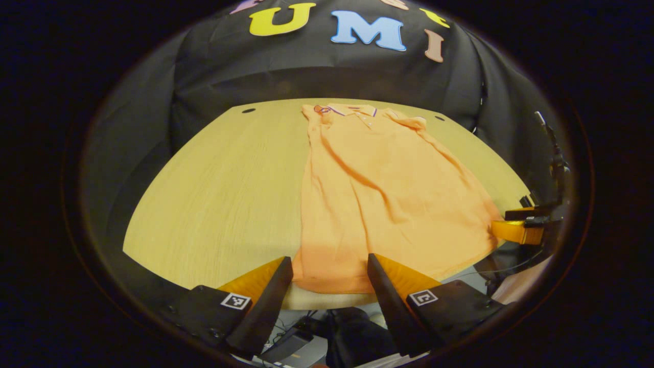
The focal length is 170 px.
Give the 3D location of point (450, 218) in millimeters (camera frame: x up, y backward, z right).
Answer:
(-53, -194, 190)

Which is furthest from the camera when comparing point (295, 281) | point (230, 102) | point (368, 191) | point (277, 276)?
point (230, 102)

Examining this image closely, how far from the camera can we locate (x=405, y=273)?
0.335 ft

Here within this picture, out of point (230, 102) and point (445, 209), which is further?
point (230, 102)

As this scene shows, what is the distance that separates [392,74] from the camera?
57.0cm

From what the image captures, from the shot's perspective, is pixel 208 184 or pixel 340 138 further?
pixel 340 138

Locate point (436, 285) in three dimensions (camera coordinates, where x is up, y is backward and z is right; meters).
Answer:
(-0.076, -0.074, 0.075)

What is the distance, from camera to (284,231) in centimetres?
19.3

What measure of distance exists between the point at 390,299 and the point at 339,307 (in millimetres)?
81

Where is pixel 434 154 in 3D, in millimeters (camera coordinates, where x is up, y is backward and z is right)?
(90, -319, 254)

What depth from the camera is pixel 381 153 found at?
310mm

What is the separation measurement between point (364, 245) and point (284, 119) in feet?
1.529

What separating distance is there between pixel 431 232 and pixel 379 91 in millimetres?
780

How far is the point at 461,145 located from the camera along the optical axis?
386 millimetres

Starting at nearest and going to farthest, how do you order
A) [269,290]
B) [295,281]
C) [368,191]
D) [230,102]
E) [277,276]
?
1. [269,290]
2. [277,276]
3. [295,281]
4. [368,191]
5. [230,102]

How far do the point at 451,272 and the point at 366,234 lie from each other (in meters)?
0.134

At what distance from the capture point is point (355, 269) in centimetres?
15.6

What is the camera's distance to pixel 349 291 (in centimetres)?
13.8

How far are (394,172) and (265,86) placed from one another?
75.4cm

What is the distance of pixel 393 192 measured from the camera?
231 mm

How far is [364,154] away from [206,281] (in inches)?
13.91

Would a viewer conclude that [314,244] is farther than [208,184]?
No

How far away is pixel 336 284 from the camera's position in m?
0.144
